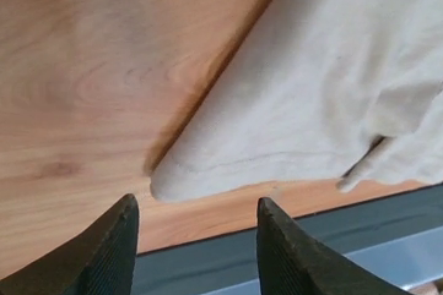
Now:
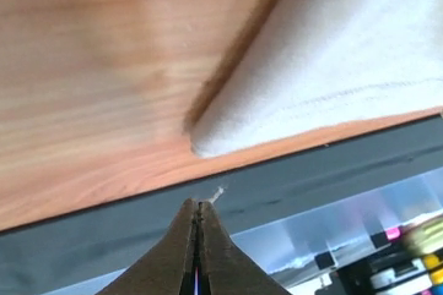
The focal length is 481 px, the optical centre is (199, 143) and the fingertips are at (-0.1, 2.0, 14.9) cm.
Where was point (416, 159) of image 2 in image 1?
[381, 228]
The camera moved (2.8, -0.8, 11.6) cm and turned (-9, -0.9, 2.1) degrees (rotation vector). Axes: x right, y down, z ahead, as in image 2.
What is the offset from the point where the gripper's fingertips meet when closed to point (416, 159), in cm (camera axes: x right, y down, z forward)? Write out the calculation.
Same point in image 1: (381, 228)
Lens distortion: small
With the camera's turn undone = (381, 228) rotated by (9, 0.9, -2.1) degrees = (389, 145)
Shift in x = 389 - 416 = -27 px
Pixels from centre = 389 - 199 = 190 px
Depth = (focal length * move right - pixels from centre * move ahead) / shift = (481 * 2.8 - 190 * 11.6) / (-27) = (1346.8 - 2204) / (-27) = -857.2 / (-27) = 31.7 cm
Right of the camera = (x - centre x) * depth / focal length = (416 - 199) * 31.7 / 481 = 14.3 cm
Down from the camera = (y - centre y) * depth / focal length = (159 - 143) * 31.7 / 481 = 1.1 cm
Offset = (right, down, depth) - fingertips = (14.3, 1.1, 31.7) - (-0.1, 2.0, 14.9) = (14.4, -0.9, 16.8) cm
Between the fingers? no
